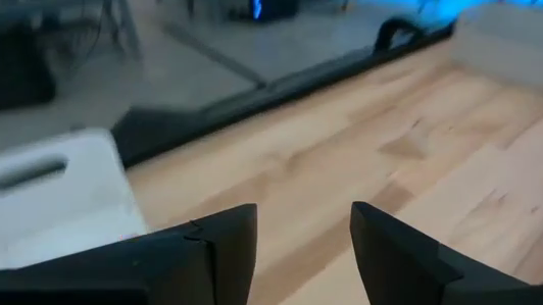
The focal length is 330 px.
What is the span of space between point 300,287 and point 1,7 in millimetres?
2802

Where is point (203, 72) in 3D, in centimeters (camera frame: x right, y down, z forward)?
(-51.8, -60.6, 253.7)

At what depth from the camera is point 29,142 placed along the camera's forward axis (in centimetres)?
184.6

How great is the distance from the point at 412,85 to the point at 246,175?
335mm

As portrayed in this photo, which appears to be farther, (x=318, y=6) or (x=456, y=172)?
(x=318, y=6)

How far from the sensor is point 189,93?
2.29m

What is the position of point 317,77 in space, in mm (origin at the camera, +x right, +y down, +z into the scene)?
(73, -118, 523)

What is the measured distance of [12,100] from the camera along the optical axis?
211.9 centimetres

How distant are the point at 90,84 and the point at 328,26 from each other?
7.381 feet

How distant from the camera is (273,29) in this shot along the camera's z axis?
10.854 feet

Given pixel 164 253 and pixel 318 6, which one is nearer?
pixel 164 253

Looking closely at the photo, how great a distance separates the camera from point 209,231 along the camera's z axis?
77mm

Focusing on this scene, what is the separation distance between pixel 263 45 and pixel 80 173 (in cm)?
284.1

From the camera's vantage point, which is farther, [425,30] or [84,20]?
[84,20]

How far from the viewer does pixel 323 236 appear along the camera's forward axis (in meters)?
0.30

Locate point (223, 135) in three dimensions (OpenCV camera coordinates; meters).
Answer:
(-0.062, -0.022, 0.426)

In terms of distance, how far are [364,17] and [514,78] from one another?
3.33 metres

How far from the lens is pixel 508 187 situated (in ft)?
1.13

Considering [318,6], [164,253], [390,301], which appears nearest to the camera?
[164,253]

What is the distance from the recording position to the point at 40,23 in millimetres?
2583

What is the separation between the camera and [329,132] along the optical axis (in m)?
0.43

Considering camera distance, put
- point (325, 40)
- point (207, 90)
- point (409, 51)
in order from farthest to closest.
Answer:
point (325, 40) → point (207, 90) → point (409, 51)

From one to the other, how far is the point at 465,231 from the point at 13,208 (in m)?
0.40
